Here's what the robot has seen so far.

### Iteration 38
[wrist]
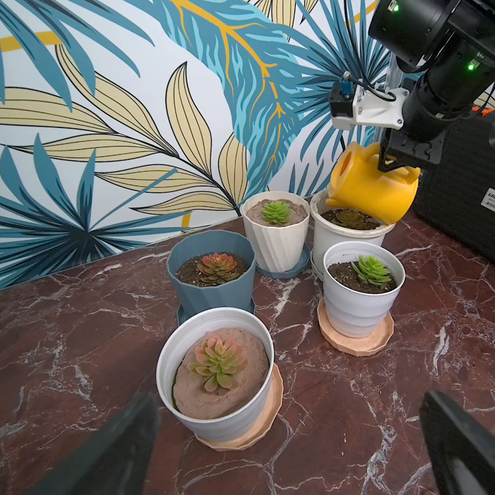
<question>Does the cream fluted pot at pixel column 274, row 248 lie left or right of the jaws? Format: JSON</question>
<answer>{"value": "left"}</answer>

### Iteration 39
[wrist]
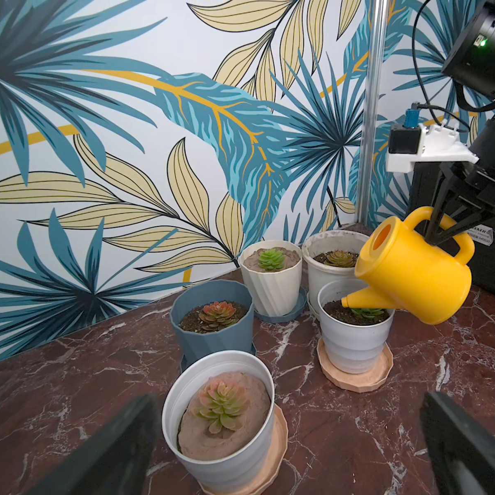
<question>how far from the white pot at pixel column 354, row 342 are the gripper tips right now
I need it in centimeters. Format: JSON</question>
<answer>{"value_cm": 36.7}</answer>

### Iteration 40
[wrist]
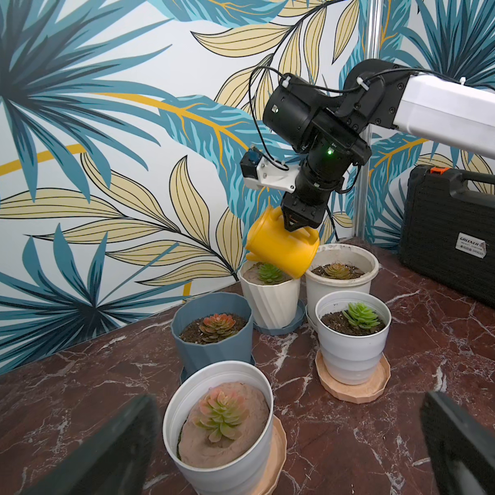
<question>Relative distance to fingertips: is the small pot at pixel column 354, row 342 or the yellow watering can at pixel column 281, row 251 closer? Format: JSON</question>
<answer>{"value": "small pot"}</answer>
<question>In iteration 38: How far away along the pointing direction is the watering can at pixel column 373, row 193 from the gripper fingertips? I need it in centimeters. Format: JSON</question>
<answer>{"value_cm": 37.2}</answer>
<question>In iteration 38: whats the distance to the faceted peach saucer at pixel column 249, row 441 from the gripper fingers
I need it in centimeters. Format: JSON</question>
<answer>{"value_cm": 32.0}</answer>
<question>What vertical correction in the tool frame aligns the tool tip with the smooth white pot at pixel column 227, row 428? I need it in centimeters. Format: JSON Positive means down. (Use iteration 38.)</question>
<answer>{"down_cm": 19.8}</answer>
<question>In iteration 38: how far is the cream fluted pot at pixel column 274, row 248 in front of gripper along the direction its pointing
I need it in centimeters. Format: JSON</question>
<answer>{"value_cm": 41.7}</answer>
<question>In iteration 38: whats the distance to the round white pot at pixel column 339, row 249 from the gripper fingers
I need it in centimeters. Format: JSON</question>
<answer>{"value_cm": 41.4}</answer>
